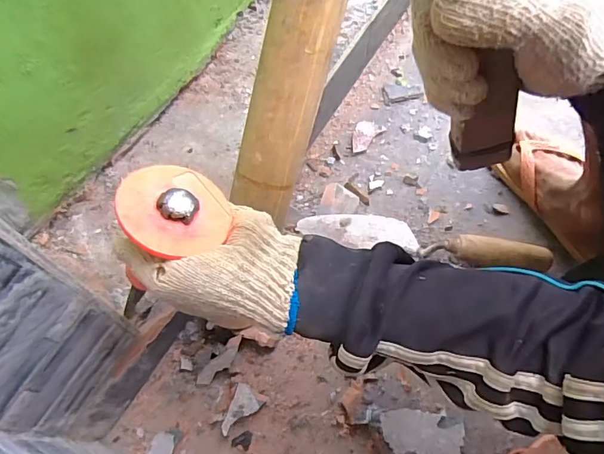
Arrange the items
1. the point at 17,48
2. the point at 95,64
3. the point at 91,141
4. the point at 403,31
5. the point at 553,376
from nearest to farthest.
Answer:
1. the point at 553,376
2. the point at 17,48
3. the point at 95,64
4. the point at 91,141
5. the point at 403,31

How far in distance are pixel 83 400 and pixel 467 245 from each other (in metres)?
0.43

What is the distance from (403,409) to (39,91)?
451 mm

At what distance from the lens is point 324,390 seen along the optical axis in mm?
504

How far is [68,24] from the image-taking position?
365mm

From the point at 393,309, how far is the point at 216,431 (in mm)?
285

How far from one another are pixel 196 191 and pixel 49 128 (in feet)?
0.56

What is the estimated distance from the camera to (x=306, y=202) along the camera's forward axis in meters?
0.60

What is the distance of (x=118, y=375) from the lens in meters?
0.42

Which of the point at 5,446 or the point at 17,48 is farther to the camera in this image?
the point at 17,48

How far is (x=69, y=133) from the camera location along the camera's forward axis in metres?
0.43

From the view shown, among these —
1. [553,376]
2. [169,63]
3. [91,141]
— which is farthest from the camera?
[169,63]

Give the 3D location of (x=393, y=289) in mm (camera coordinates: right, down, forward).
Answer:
(57, 39, 289)

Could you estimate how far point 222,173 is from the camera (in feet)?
1.68

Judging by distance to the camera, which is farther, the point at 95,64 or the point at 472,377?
the point at 95,64

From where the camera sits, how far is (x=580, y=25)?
0.673 ft

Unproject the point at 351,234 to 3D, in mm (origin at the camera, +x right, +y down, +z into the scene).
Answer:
(60, 9, 560)

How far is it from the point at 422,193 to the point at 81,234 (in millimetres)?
414

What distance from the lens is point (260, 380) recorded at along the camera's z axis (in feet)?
1.65

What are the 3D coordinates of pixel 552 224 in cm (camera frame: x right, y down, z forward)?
(31.3, -0.3, 57.8)

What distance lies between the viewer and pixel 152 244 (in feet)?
0.96

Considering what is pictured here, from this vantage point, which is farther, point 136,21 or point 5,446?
point 136,21

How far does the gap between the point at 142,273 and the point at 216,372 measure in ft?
0.74
